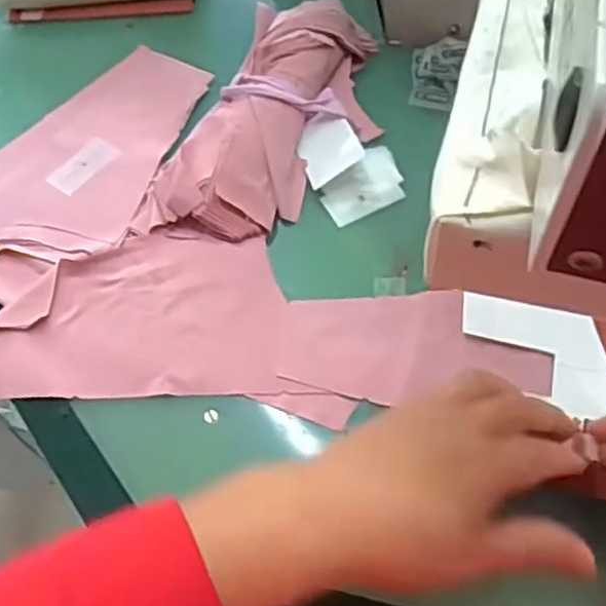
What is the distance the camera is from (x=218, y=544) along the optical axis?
27.5cm

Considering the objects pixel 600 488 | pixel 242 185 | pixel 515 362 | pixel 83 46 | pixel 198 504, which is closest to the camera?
pixel 198 504

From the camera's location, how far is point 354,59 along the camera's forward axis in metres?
0.510

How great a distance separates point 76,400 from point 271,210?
0.534ft

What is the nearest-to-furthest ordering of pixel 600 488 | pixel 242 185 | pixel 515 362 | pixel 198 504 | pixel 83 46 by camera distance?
1. pixel 198 504
2. pixel 600 488
3. pixel 515 362
4. pixel 242 185
5. pixel 83 46

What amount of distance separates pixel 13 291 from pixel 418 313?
243 millimetres

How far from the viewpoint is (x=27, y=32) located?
0.563 metres

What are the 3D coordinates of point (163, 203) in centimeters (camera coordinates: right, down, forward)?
(-8.9, -6.3, 43.8)

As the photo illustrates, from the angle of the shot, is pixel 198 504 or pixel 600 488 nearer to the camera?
pixel 198 504

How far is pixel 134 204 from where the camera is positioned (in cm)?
45.4

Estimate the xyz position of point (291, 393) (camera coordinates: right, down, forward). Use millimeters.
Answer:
(-7, 49, 385)

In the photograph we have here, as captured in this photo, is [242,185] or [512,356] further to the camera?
[242,185]

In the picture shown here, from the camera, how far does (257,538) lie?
0.915ft

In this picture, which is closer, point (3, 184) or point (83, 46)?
point (3, 184)

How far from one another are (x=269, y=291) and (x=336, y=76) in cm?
18.6

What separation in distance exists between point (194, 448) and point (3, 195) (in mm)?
228

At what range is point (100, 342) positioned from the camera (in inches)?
15.93

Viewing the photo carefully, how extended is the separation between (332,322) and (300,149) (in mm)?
132

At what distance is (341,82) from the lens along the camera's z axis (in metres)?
0.499

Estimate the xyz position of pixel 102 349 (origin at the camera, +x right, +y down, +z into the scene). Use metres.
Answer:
(-0.116, 0.027, 0.403)

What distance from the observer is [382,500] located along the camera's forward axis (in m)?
0.289

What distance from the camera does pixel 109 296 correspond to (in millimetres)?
419

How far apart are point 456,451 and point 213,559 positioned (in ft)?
0.357
